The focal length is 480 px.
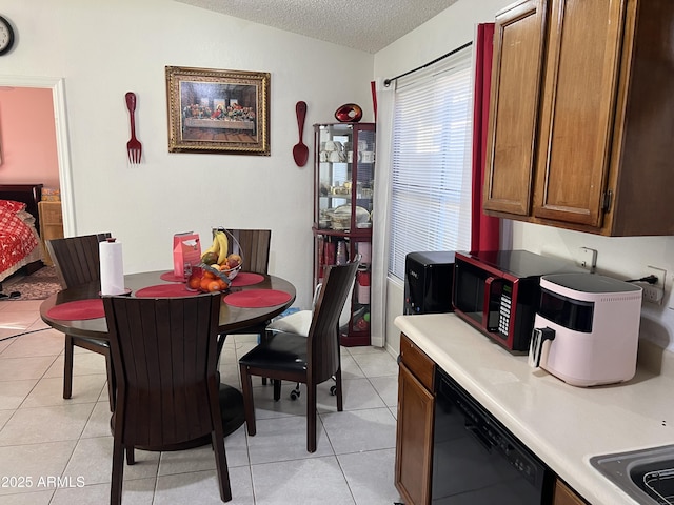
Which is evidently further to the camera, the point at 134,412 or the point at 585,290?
the point at 134,412

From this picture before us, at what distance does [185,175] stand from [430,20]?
2.23 metres

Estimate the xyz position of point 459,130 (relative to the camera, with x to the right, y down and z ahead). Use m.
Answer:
(0.71, -0.70, 2.81)

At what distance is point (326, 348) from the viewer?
2.59 meters

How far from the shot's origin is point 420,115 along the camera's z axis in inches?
130

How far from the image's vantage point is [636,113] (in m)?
1.30

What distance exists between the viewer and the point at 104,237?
10.7ft

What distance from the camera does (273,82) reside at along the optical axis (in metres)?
4.04

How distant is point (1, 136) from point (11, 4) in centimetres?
346

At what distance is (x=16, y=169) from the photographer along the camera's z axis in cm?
647

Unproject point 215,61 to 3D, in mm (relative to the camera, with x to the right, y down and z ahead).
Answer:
(-987, -1552, 3934)

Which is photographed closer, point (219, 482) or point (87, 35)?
point (219, 482)

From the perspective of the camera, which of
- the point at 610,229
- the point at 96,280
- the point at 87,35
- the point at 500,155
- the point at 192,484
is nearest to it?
the point at 610,229

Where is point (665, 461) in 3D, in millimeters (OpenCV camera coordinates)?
(742, 473, 1096)

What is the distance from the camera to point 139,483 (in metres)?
2.23

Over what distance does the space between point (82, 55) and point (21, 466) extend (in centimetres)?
295

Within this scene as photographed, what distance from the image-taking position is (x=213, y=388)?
202cm

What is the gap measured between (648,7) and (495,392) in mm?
1101

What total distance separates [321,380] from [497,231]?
1164mm

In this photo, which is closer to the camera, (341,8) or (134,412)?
(134,412)

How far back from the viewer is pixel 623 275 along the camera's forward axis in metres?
1.67

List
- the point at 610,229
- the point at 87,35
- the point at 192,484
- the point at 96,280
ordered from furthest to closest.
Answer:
the point at 87,35
the point at 96,280
the point at 192,484
the point at 610,229

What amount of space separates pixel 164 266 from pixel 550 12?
3.47 metres
